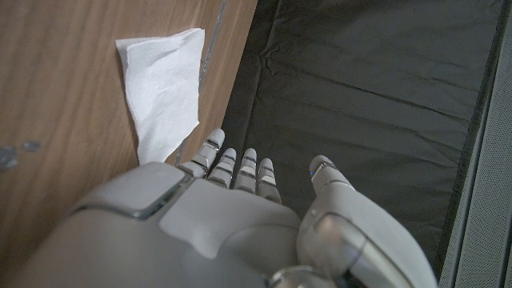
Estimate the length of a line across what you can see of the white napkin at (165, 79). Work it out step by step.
Actual span: about 14.5 cm
Edges: (159, 37), (176, 147)
Apparent span = sqrt((176 - 159)^2 + (147 - 37)^2) = 111 px
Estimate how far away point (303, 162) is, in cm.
59.3
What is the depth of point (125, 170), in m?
0.184
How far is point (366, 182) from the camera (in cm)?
60.6
